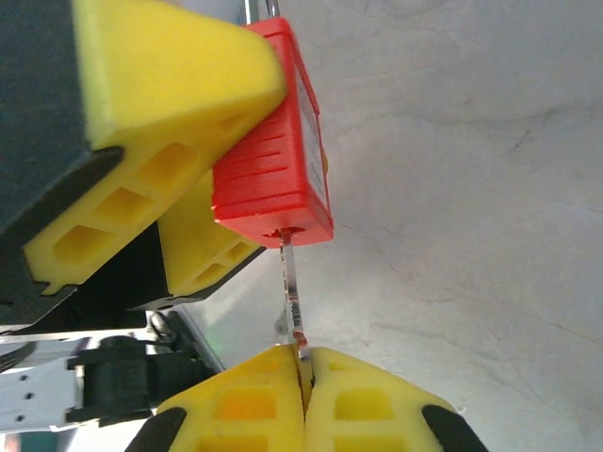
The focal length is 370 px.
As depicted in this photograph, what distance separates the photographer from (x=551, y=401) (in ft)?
0.781

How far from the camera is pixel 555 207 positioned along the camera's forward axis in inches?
10.08

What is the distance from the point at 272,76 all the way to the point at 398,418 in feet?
0.219

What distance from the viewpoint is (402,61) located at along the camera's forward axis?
361mm

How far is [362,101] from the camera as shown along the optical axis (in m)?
0.384

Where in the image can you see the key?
(293, 283)

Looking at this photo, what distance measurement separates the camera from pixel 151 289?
117 mm

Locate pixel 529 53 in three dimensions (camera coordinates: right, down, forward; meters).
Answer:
(0.181, -0.136, 0.285)

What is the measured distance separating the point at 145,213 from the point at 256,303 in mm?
367

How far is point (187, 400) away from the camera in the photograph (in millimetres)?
66

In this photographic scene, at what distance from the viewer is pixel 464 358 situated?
27.7 centimetres

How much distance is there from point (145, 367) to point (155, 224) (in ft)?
1.111

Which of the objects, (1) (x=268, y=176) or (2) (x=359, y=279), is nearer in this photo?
(1) (x=268, y=176)

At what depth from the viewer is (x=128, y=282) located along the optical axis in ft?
0.392

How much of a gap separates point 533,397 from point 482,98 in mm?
228

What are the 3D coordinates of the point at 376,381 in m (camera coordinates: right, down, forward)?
(0.016, 0.030, 0.072)

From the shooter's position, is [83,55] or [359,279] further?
[359,279]

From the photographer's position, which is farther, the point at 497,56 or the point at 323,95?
the point at 323,95
